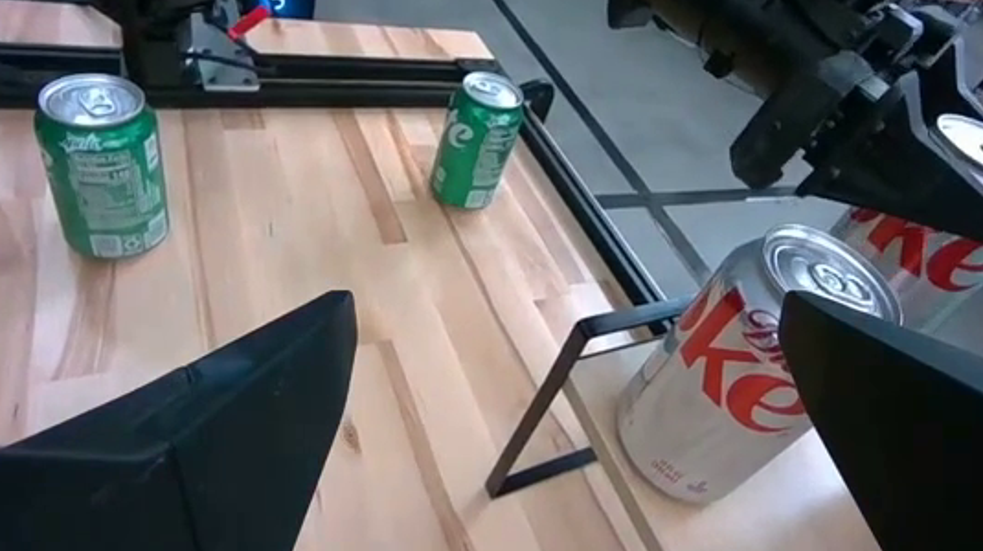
which direction should the robot hand go, and how much, to face the silver Diet Coke can seen at (711,417) straight on
Measure in cm.
Aiming the tool tip at the silver Diet Coke can seen at (711,417) without moving forward requires 5.9 cm to the right and 9.4 cm down.
Measure the gap from the fingertips to the green can seen at (96,125). Measure in cm.
The green can seen at (96,125) is located 37.0 cm from the end effector's fingertips.
Approach-axis distance from fingertips to the silver Diet Coke can seen at (711,417), please. Measure in cm.
Looking down the gripper's axis, the fingertips are behind the silver Diet Coke can seen at (711,417) by 9.0 cm.
